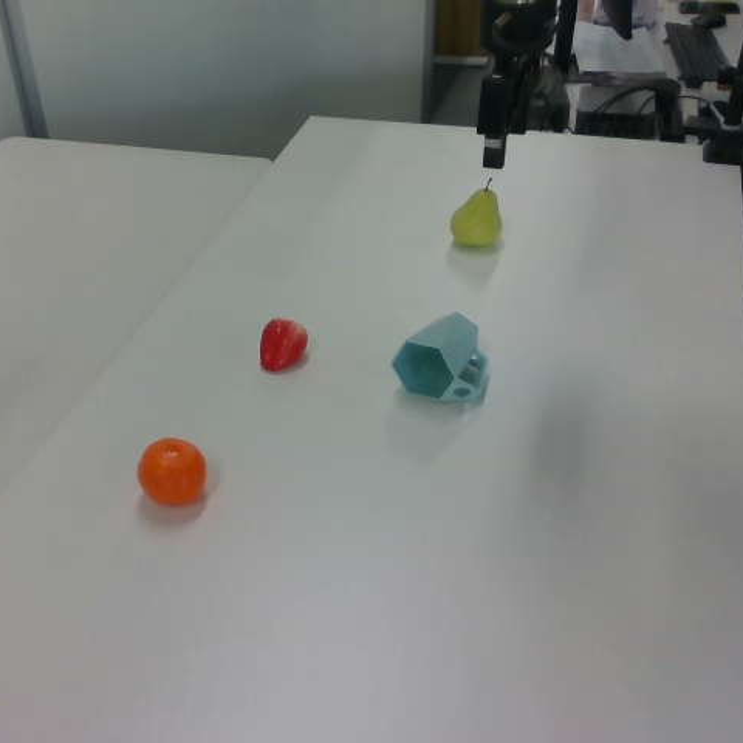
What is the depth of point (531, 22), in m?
0.910
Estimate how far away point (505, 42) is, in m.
0.925
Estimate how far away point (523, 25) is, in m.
0.911
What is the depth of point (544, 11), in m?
0.907
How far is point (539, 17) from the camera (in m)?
0.909
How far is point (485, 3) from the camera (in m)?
0.927
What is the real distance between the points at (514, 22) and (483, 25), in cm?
3.5
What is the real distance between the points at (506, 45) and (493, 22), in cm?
2.6
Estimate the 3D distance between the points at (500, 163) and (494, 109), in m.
0.070
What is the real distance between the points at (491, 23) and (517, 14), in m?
0.028
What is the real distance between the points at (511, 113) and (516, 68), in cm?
4.4
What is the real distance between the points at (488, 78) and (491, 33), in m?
0.047
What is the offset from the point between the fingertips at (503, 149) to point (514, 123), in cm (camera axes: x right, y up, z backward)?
1.8, 3.5, -2.3
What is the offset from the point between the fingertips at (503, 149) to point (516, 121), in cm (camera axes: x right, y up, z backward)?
1.9, 3.6, -2.1
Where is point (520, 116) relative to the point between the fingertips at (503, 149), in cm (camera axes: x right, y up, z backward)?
2.3, 4.0, -1.6
